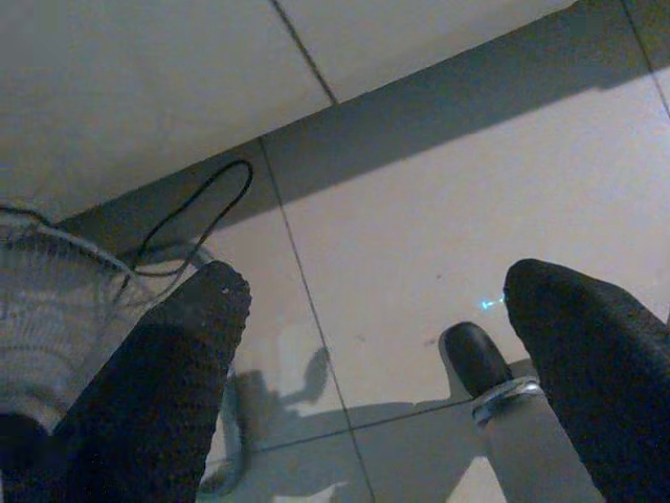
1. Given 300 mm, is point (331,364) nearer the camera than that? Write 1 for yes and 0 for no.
0
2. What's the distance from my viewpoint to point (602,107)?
roughly 603 mm
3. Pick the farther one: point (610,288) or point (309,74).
point (309,74)
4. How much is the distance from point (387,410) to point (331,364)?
roughly 116 mm
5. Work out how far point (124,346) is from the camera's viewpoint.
roughly 69 mm
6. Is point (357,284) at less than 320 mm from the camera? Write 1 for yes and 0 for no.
0
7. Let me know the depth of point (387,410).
roughly 674 mm
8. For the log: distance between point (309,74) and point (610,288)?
roughly 490 mm
